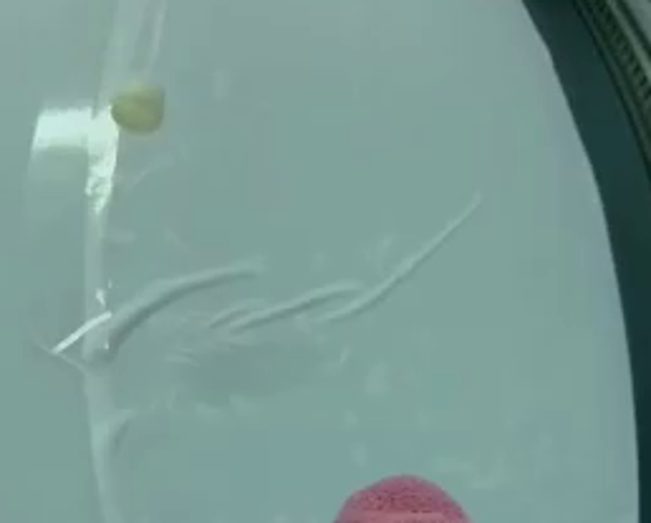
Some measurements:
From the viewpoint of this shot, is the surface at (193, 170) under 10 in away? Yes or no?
Yes.
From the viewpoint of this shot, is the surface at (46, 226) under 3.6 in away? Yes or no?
No.
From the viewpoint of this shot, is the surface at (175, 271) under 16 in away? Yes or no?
Yes.
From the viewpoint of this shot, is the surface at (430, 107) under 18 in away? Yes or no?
Yes.
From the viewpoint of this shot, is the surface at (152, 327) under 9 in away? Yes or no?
Yes.
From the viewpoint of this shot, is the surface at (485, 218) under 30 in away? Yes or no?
Yes.
